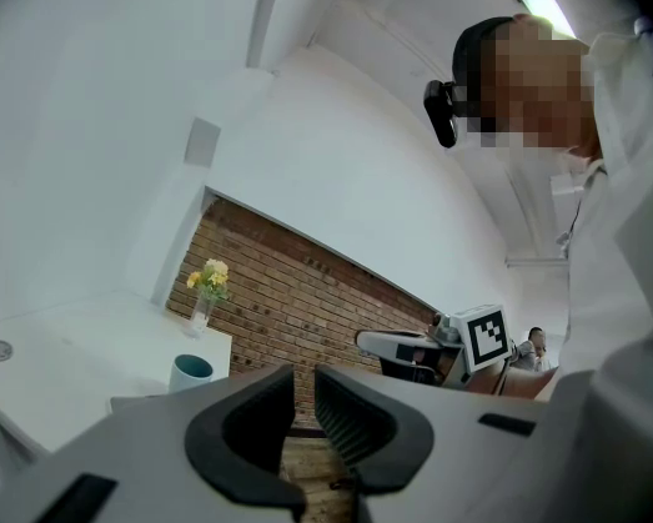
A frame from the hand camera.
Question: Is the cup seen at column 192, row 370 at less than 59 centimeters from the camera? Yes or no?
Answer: Yes

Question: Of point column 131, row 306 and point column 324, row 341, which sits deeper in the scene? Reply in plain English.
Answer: It's point column 324, row 341.

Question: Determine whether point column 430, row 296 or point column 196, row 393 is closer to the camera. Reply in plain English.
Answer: It's point column 196, row 393.

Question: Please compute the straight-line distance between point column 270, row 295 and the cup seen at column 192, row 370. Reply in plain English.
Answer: ~81.9 centimeters

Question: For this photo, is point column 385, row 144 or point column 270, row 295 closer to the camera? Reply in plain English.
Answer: Point column 270, row 295 is closest.

